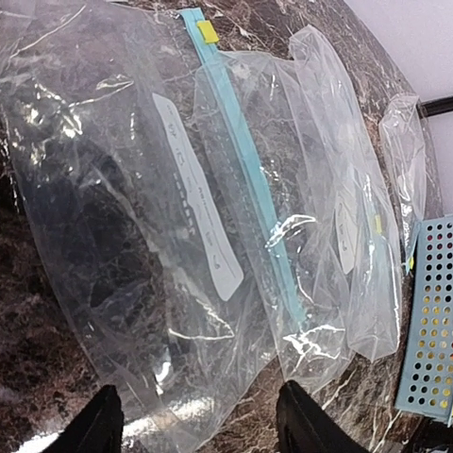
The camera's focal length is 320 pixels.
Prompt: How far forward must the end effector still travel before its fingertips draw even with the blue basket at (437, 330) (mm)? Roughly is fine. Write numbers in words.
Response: One hundred seventy-four millimetres

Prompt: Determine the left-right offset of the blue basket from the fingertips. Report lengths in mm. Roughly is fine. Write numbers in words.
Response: Right: three hundred seven millimetres

